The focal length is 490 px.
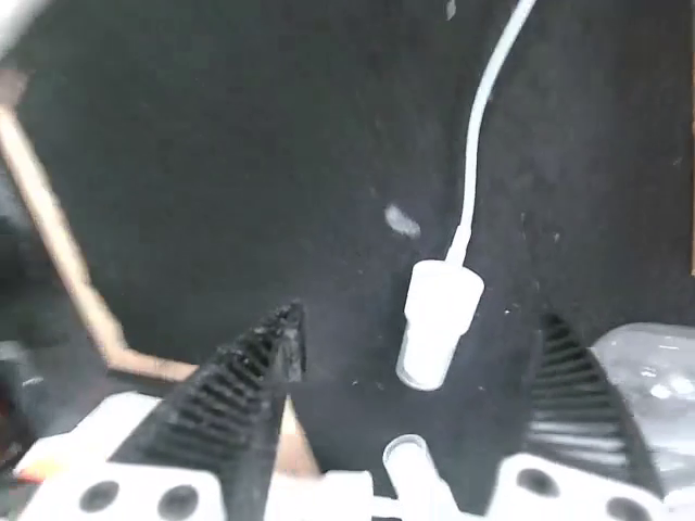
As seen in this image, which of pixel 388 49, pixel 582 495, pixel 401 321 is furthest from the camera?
pixel 401 321

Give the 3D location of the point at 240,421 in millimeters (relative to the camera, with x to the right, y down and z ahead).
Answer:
(-19, 32, 93)

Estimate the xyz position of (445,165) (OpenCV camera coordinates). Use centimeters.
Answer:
(3.4, -2.9, 16.1)

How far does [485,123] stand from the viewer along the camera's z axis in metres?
0.157

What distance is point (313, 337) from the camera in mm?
183

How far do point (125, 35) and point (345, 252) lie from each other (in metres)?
0.095

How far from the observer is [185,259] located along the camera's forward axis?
0.172m

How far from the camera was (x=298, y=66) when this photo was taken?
15.0 centimetres

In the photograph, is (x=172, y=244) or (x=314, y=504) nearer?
(x=172, y=244)

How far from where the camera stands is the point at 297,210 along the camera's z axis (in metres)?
0.166

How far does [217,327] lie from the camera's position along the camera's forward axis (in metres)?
0.181

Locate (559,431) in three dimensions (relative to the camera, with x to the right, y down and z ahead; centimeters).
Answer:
(3.8, 3.1, 8.5)

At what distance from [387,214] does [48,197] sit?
0.370 feet

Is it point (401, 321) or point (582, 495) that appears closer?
point (582, 495)

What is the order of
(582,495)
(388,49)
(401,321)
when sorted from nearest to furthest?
(582,495) → (388,49) → (401,321)

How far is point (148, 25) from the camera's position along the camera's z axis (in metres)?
0.146

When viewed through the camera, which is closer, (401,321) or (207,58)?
(207,58)

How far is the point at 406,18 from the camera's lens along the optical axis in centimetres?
14.6

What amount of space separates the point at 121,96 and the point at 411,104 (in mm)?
90

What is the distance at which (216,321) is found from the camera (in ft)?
0.593

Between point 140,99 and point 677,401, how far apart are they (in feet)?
0.648

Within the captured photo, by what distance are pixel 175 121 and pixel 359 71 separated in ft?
0.196

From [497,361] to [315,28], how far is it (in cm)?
13.4
